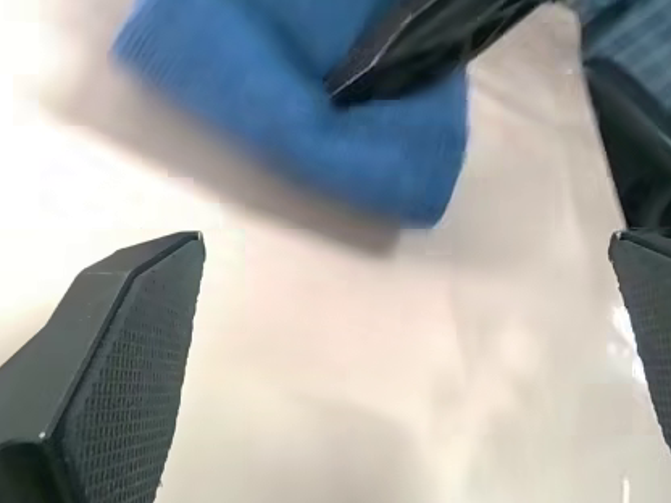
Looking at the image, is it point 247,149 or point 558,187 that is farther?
point 558,187

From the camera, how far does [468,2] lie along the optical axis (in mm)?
147

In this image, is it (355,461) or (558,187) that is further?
(558,187)

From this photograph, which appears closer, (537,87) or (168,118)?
(168,118)

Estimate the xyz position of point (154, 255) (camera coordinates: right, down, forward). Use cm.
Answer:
(-2.4, 0.0, 8.7)

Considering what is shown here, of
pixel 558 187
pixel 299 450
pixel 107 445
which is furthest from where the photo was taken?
pixel 558 187

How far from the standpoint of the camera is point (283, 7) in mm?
143

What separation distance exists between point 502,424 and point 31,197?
113 millimetres

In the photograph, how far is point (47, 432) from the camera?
58mm

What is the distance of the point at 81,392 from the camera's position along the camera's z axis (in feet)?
0.206

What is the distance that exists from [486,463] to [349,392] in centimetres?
3.4

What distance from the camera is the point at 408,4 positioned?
0.146m

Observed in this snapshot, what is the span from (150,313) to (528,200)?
0.148m

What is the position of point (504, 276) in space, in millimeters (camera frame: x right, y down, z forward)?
(47, 7, 176)

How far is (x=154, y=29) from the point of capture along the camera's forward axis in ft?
0.460

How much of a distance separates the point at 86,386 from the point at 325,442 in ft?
0.232

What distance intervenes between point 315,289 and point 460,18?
72mm

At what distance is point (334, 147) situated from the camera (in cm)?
14.9

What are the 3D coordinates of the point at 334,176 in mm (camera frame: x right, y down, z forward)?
(0, -18, 151)

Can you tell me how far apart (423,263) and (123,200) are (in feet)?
0.246

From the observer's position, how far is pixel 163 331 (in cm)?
8.7

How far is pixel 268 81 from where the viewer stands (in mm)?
143

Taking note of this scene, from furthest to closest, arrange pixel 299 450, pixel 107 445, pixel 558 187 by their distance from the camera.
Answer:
pixel 558 187 → pixel 299 450 → pixel 107 445
